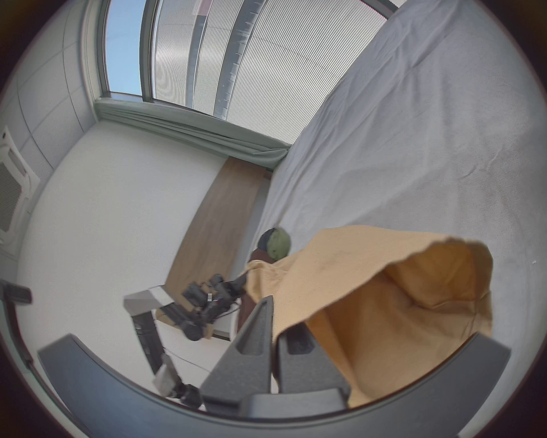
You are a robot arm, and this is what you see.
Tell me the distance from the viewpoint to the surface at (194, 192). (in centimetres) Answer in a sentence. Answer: The surface at (194, 192) is at a depth of 115.1 cm.
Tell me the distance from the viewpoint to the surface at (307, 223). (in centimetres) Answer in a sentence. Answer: The surface at (307, 223) is at a depth of 42.7 cm.
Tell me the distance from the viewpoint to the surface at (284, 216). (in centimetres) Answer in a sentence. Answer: The surface at (284, 216) is at a depth of 64.6 cm.
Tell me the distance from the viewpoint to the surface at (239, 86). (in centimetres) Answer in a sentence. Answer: The surface at (239, 86) is at a depth of 86.0 cm.
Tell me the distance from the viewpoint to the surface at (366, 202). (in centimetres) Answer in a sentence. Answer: The surface at (366, 202) is at a depth of 23.7 cm.
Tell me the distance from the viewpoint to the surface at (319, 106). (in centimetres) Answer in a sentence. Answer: The surface at (319, 106) is at a depth of 88.9 cm.
